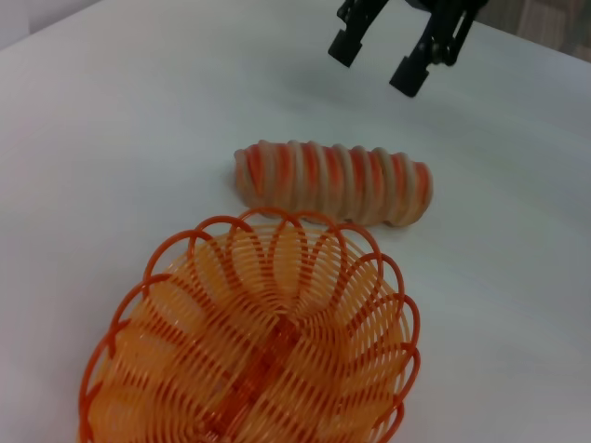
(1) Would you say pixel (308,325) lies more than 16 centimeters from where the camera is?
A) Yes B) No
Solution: A
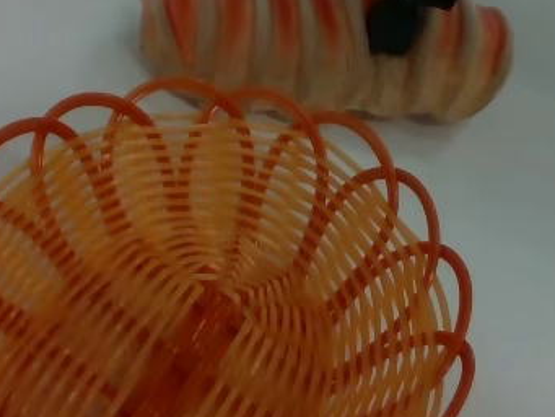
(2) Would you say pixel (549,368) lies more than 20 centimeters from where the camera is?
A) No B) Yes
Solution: B
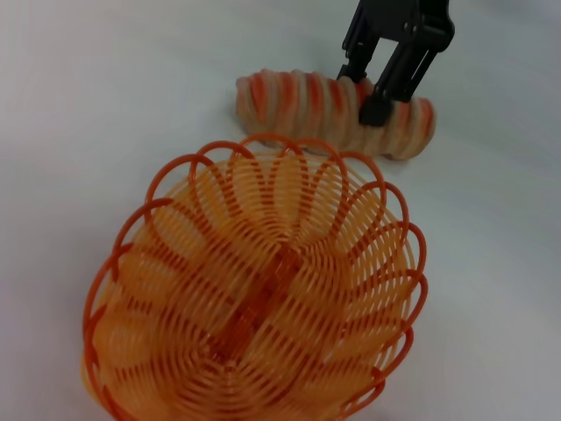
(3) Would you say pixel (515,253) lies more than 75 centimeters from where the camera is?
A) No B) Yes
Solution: A
